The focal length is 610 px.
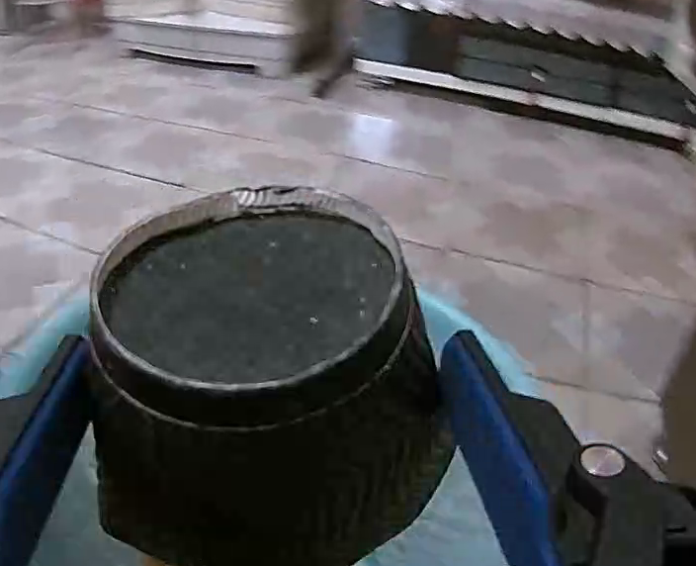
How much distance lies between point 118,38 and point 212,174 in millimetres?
1006

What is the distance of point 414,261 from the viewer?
1216 millimetres

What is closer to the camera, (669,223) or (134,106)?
(669,223)

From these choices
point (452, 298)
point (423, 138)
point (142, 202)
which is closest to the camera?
point (452, 298)

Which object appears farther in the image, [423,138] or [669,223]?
[423,138]

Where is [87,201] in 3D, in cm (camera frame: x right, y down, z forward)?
(-58.6, -17.4, 128.0)

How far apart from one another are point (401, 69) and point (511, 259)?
36.05 inches

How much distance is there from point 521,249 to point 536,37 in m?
0.828

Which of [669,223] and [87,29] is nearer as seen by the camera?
[669,223]

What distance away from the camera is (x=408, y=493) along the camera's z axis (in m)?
0.110

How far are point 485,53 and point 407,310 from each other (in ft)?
6.120

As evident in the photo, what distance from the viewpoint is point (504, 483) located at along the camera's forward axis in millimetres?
86

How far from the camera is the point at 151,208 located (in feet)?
4.221

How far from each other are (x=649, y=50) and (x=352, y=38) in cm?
103.3

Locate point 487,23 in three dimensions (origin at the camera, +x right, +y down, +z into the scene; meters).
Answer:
(0.452, -0.779, 1.729)

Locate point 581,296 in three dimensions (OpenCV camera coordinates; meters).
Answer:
(0.469, 0.040, 1.162)

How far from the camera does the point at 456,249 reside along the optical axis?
1256 mm

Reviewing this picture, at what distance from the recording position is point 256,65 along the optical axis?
6.380ft

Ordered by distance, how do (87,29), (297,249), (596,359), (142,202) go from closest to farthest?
(297,249) → (596,359) → (142,202) → (87,29)

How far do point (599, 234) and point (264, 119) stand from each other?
97.3cm

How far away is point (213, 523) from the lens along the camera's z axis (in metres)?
0.097

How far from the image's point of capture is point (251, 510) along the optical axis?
95 millimetres

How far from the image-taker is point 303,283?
10.7 cm
